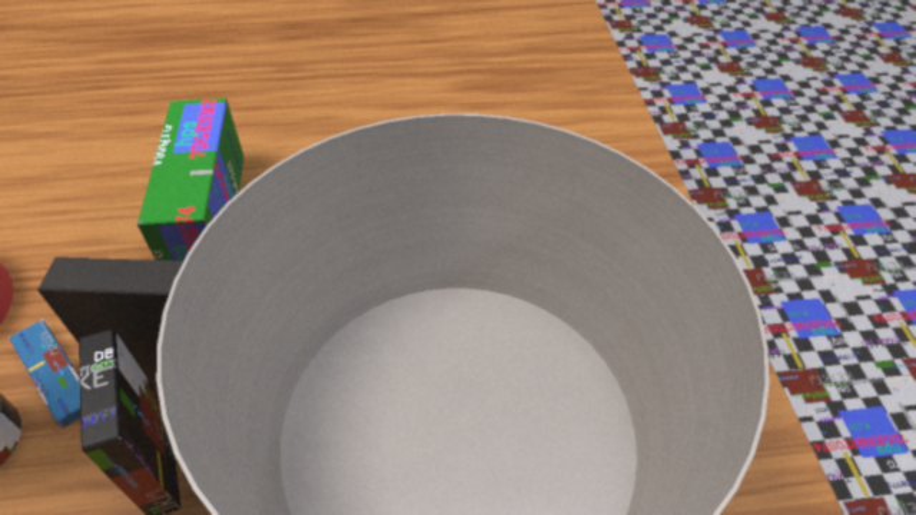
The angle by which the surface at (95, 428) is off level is 0°.
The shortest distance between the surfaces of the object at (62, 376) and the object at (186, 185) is 6.6cm.
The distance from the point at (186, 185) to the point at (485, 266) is 18.0cm.
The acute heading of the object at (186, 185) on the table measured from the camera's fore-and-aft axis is 7°.
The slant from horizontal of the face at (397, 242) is 78°.
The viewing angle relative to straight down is 40°.
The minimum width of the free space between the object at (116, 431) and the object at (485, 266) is 3.1cm.
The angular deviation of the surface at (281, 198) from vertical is 8°.
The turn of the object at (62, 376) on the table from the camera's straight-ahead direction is 43°.
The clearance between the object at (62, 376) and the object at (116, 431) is 2.6cm.
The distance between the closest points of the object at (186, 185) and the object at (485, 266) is 7.1cm.
